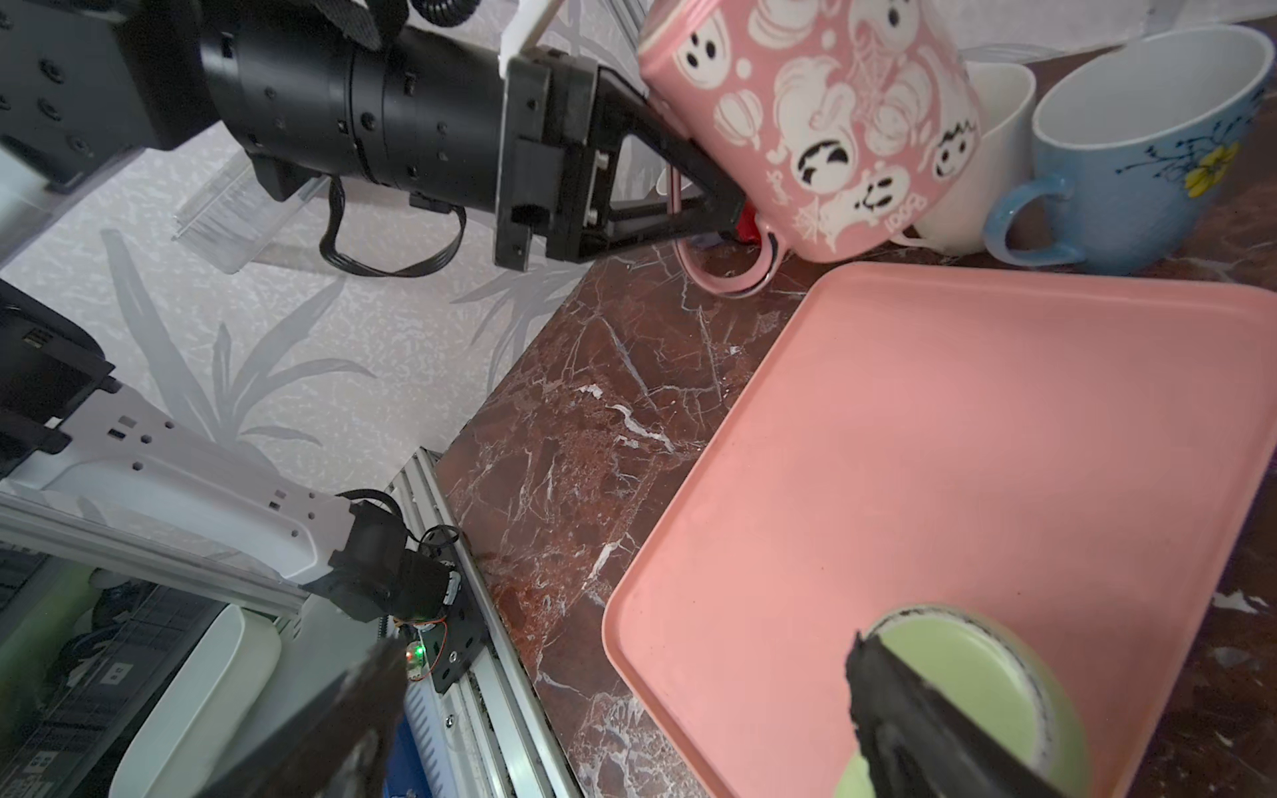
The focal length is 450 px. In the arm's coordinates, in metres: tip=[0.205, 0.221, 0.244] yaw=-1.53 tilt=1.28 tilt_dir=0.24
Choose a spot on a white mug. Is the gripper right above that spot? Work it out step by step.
White mug: pixel (951, 225)
Going straight down, the gripper lands at: (872, 770)
Error right in the image: about 0.174 m
Error up in the image: about 0.287 m
Image right, in the arm's axes = (cos(yaw), sin(yaw)) = (cos(-1.53), sin(-1.53)) = (0.041, -0.999)
Image up, in the arm's axes = (-sin(yaw), cos(yaw)) = (0.999, 0.041)
Move = error right * image right + error up * image up = 0.174 * (0.041, -0.999) + 0.287 * (0.999, 0.041) = (0.294, -0.162) m
New position = tip + move = (0.205, 0.221) + (0.294, -0.162) = (0.499, 0.059) m
Distance to move = sqrt(0.294^2 + (-0.162)^2) = 0.336 m
Lined up (within 0.02 m)? 0.336 >= 0.02, so no
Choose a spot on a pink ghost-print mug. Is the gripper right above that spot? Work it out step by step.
Pink ghost-print mug: pixel (822, 95)
Going straight down, the gripper lands at: (872, 770)
Error right in the image: about 0.095 m (measured parallel to the ground, though from here the point appears left of the landing spot)
Error up in the image: about 0.162 m
Image right, in the arm's axes = (cos(yaw), sin(yaw)) = (cos(-1.53), sin(-1.53)) = (0.041, -0.999)
Image up, in the arm's axes = (-sin(yaw), cos(yaw)) = (0.999, 0.041)
Move = error right * image right + error up * image up = 0.095 * (0.041, -0.999) + 0.162 * (0.999, 0.041) = (0.166, -0.088) m
New position = tip + move = (0.205, 0.221) + (0.166, -0.088) = (0.371, 0.133) m
Distance to move = sqrt(0.166^2 + (-0.088)^2) = 0.188 m
Lined up (within 0.02 m)? 0.188 >= 0.02, so no
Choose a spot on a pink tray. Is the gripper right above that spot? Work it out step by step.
Pink tray: pixel (991, 441)
Going straight down, the gripper lands at: (872, 770)
Error right in the image: about 0.126 m
Error up in the image: about 0.144 m
Image right, in the arm's axes = (cos(yaw), sin(yaw)) = (cos(-1.53), sin(-1.53)) = (0.041, -0.999)
Image up, in the arm's axes = (-sin(yaw), cos(yaw)) = (0.999, 0.041)
Move = error right * image right + error up * image up = 0.126 * (0.041, -0.999) + 0.144 * (0.999, 0.041) = (0.149, -0.120) m
New position = tip + move = (0.205, 0.221) + (0.149, -0.120) = (0.354, 0.101) m
Distance to move = sqrt(0.149^2 + (-0.120)^2) = 0.191 m
Lined up (within 0.02 m)? 0.191 >= 0.02, so no
